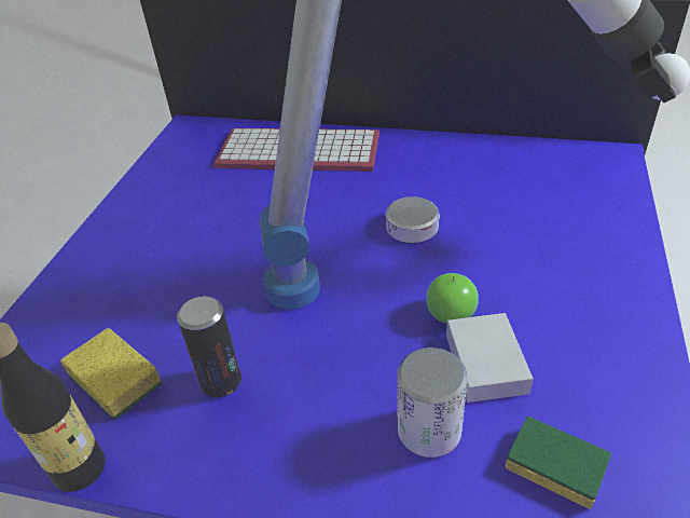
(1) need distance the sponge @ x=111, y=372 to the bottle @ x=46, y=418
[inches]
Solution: 7 inches.
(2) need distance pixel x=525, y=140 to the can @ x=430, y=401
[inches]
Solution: 28 inches.
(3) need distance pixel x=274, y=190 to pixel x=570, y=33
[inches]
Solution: 24 inches.
